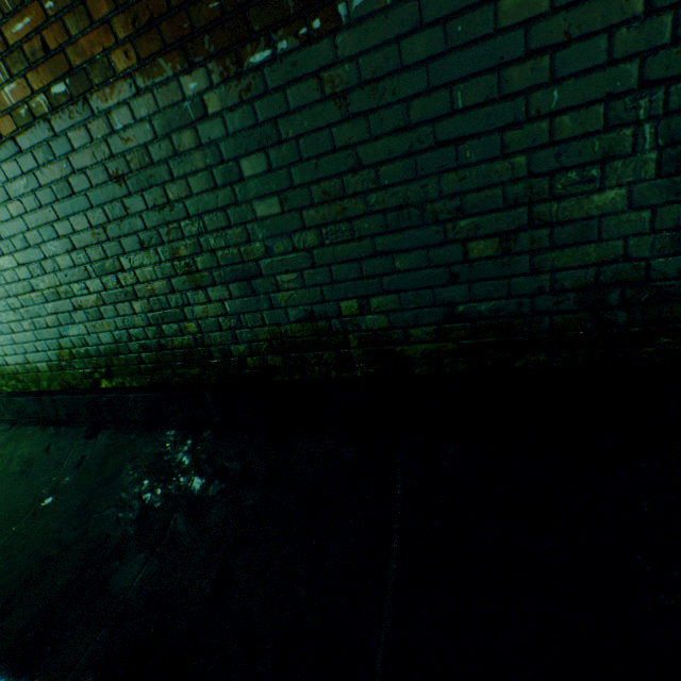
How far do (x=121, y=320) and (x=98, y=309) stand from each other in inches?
7.6

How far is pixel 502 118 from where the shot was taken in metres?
1.22

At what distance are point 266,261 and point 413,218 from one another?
77 centimetres

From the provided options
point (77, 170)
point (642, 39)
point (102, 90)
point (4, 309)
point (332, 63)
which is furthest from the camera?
point (4, 309)

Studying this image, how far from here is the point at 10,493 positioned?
8.28 feet

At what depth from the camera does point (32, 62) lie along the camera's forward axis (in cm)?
165

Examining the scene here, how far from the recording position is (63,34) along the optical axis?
154 centimetres

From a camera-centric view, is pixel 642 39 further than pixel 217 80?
No

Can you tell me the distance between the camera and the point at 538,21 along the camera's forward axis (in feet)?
3.54

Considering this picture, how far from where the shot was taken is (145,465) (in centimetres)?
224

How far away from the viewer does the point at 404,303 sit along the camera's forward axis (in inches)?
64.5

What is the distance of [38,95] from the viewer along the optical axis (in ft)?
5.65

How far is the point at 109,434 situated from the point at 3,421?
5.24 feet

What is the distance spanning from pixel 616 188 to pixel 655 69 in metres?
0.34

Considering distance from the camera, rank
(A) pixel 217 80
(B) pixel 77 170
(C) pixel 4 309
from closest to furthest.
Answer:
1. (A) pixel 217 80
2. (B) pixel 77 170
3. (C) pixel 4 309

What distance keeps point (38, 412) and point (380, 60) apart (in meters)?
3.70

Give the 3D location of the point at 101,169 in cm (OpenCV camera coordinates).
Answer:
(-128, -91, 182)

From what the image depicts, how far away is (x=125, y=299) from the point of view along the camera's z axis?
7.24 ft

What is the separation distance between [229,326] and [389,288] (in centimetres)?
100

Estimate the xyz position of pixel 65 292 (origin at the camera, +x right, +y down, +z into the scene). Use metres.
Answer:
(-1.90, -0.33, 2.35)

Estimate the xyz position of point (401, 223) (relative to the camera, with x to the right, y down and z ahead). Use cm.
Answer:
(27, -51, 148)

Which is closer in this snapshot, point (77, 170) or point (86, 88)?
point (86, 88)
